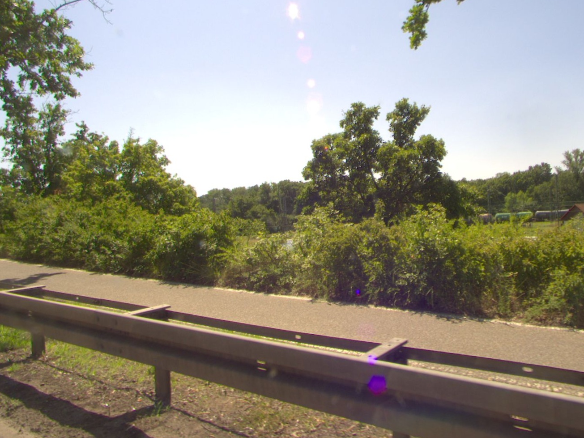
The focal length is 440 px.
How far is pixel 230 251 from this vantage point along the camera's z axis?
10.2 metres

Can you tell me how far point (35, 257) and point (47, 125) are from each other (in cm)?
919

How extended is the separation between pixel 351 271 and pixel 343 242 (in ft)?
1.49

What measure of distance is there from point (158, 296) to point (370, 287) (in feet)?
11.7

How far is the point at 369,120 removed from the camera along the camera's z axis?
13.5m

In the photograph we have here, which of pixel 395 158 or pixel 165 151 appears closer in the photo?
pixel 395 158

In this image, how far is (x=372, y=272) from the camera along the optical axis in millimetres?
6399

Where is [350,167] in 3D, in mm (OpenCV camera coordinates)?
(1751, -1455, 12856)

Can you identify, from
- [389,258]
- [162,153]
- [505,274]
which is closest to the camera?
[505,274]

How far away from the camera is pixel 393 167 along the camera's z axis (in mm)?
11533

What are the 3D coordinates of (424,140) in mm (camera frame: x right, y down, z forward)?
(3749, -2131, 12100)

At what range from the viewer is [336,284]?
689 cm

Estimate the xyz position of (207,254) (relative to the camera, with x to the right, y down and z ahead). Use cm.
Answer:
(-162, 67, 885)

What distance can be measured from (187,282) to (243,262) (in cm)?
133

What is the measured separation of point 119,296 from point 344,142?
25.4 ft

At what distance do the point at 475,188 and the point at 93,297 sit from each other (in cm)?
1081

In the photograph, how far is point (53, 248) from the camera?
12559mm

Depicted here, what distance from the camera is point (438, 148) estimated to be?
38.6 feet

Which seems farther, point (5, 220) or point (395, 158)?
point (5, 220)

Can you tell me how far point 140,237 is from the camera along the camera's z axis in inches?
400

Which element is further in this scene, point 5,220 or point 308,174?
point 5,220

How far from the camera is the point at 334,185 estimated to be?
42.4ft

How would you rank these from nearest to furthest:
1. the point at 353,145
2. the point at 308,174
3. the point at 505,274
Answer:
the point at 505,274 < the point at 353,145 < the point at 308,174
